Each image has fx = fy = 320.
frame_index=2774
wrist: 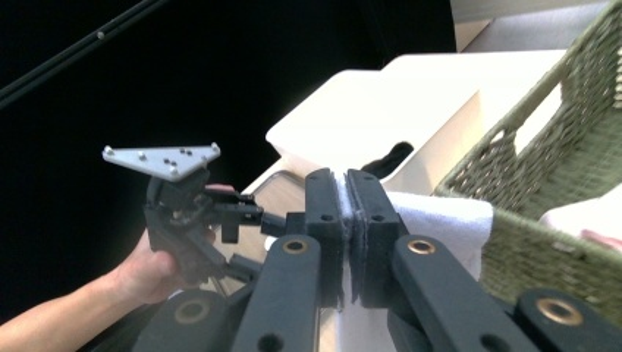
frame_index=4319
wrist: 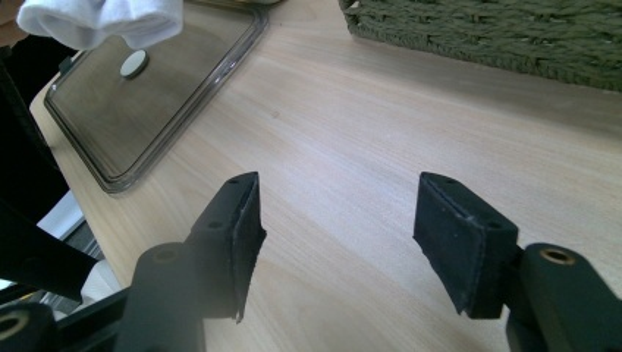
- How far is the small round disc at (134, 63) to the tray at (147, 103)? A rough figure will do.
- 0.08 m
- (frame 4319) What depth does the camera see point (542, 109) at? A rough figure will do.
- 0.14 m
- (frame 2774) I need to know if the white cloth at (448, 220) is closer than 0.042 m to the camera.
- No
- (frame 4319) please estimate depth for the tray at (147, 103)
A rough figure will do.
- 0.30 m
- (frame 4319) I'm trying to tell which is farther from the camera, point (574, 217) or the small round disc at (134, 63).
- The small round disc at (134, 63)
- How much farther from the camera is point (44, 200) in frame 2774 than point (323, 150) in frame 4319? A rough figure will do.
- 0.92 m
